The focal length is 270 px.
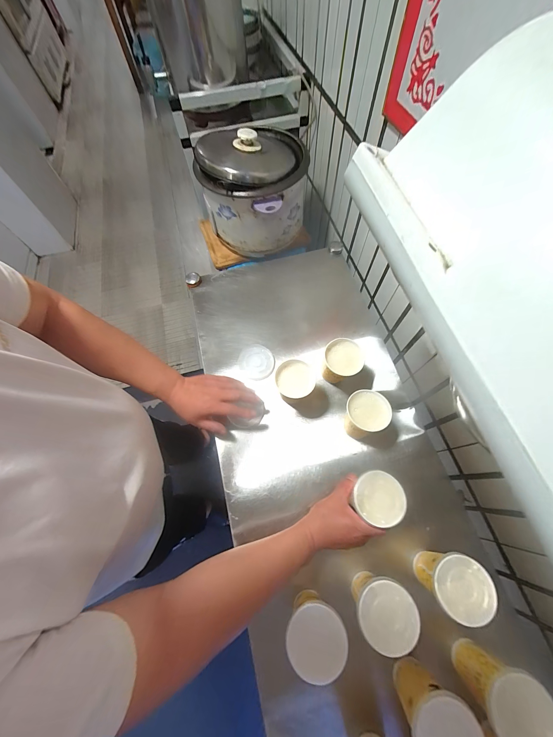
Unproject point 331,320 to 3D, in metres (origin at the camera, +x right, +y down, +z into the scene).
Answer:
(0.142, -0.125, 0.690)

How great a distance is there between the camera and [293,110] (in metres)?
0.875

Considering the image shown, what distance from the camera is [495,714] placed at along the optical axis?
316 mm

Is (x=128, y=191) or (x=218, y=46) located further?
(x=128, y=191)

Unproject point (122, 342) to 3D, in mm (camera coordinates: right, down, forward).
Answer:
(-245, -41, 423)

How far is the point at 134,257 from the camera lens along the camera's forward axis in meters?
1.532

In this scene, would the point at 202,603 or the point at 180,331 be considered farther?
the point at 180,331

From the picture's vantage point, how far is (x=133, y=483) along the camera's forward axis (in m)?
0.330

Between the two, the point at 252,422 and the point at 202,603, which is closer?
the point at 202,603

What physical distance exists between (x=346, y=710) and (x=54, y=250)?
1944mm

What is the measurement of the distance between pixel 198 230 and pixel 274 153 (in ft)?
3.029

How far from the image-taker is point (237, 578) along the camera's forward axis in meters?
0.334

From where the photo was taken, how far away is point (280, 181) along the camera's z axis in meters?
0.655

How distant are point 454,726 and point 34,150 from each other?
2623mm

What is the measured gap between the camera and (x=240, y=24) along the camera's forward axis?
74.8 cm

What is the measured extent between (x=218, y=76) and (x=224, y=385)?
3.153 feet

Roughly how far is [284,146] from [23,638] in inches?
38.59

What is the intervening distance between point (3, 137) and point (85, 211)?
17.95 inches

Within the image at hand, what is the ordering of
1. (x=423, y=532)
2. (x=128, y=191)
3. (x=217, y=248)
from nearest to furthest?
(x=423, y=532) < (x=217, y=248) < (x=128, y=191)

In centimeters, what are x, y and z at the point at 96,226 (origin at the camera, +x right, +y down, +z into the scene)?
(-111.9, -88.7, 165.3)

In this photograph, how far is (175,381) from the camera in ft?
1.576

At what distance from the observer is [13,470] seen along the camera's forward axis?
8.23 inches

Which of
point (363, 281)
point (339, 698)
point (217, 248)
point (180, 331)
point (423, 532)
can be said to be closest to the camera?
point (339, 698)
